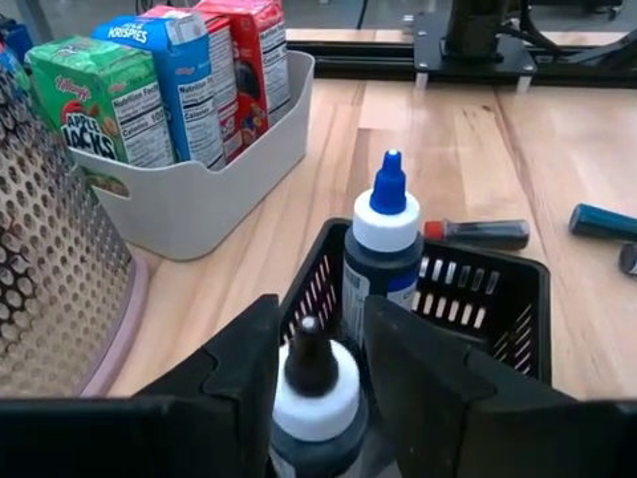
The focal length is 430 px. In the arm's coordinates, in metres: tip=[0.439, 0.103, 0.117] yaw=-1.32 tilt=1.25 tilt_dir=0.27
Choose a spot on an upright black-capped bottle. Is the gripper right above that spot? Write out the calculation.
Upright black-capped bottle: pixel (312, 391)
Spot straight below the gripper: (324, 349)
Offset right in the picture ≈ -0.003 m
Offset up in the picture ≈ -0.004 m
Picture right, in the arm's axes = (cos(yaw), sin(yaw)) = (cos(-1.32), sin(-1.32)) = (0.248, -0.969)
Picture up, in the arm's axes = (-sin(yaw), cos(yaw)) = (0.969, 0.248)
Move = offset right × picture right + offset up × picture up = -0.003 × (0.248, -0.969) + (-0.004) × (0.969, 0.248) = (-0.005, 0.002) m
Goal = tip + move = (0.439, 0.103) + (-0.005, 0.002) = (0.434, 0.105) m
Distance to move = √((-0.005)² + 0.002²) = 0.005 m
Lined up (within 0.02 m)? 0.005 < 0.02, so yes
